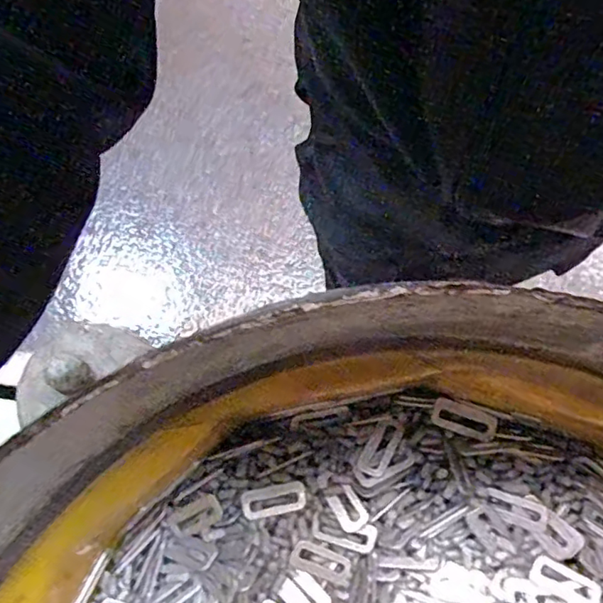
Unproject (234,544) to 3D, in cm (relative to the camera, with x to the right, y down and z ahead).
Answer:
(-6.3, 22.8, 53.2)

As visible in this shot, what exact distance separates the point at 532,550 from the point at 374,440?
0.171 metres

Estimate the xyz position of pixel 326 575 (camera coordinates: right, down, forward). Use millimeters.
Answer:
(23, 258, 534)

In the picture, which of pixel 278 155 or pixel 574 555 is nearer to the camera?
pixel 574 555

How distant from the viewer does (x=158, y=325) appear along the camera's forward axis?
1.563 meters

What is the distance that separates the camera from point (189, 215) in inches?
62.77

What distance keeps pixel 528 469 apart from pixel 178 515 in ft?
1.110

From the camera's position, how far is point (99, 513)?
0.416 meters

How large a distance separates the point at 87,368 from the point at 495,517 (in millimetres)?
392

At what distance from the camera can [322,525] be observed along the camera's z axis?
1.751 ft

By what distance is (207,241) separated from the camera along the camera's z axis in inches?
64.28

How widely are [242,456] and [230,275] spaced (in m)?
1.098

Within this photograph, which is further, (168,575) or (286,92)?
(286,92)

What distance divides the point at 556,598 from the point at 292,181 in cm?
135.3

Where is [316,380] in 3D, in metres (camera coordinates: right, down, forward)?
(0.011, 0.061, 0.441)

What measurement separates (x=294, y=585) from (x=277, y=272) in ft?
3.740

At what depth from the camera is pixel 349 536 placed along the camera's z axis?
533 millimetres

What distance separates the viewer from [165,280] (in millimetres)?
1575

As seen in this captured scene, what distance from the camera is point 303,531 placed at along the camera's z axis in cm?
53.6

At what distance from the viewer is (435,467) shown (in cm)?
55.2

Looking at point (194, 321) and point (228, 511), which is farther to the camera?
point (194, 321)
